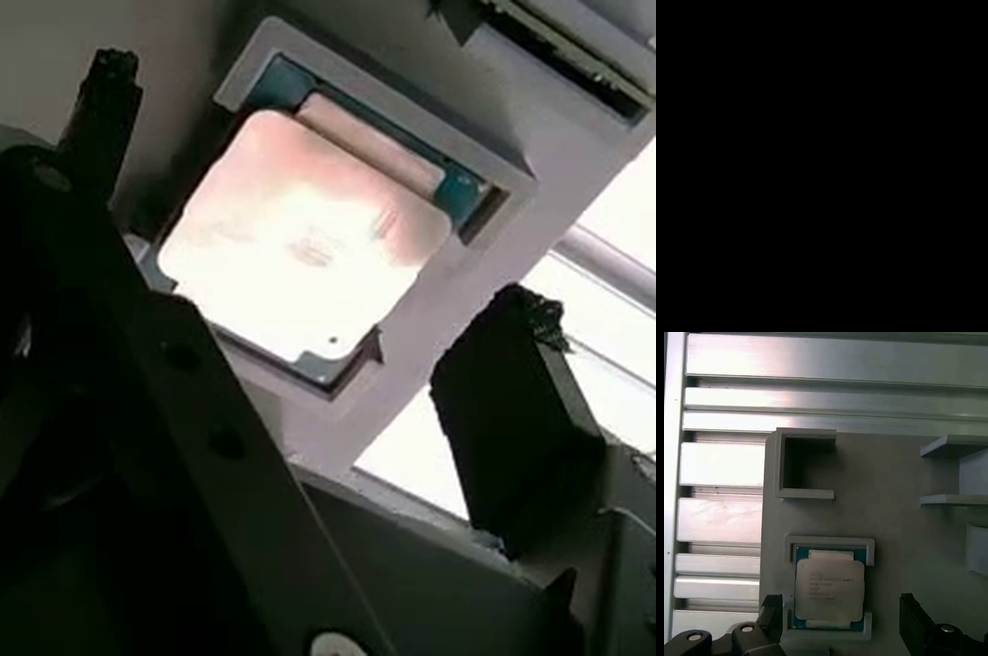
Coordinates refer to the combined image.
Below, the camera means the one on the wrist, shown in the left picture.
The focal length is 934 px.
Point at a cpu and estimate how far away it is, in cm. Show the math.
Position in the image: (305, 246)
Edges: (204, 178), (387, 313)
Span in the image = √((387 - 204)² + (313 - 178)²) = 227 px
Physical span ≈ 4.3 cm
Distance = focal length · physical span / span in the image = 934 · 4.3 / 227 = 17.7 cm
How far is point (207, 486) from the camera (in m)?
0.072
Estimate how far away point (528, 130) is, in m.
0.170
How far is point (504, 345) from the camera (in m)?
0.141
